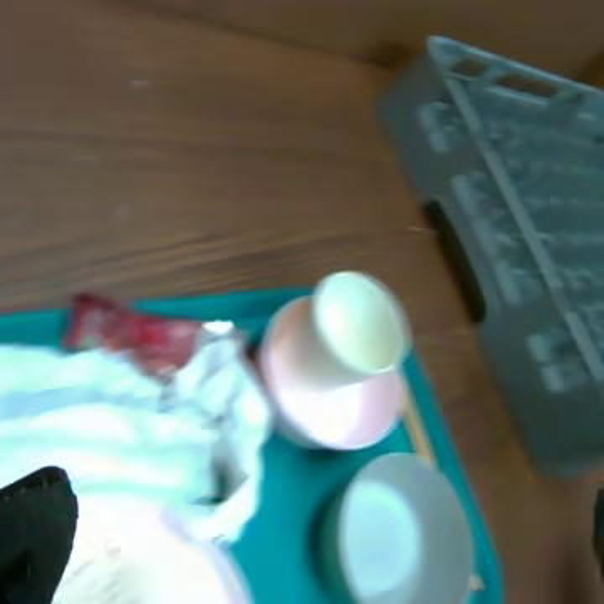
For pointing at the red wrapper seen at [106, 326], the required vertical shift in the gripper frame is down.
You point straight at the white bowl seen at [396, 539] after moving 5 cm right and 28 cm down.
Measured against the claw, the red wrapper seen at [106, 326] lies left.
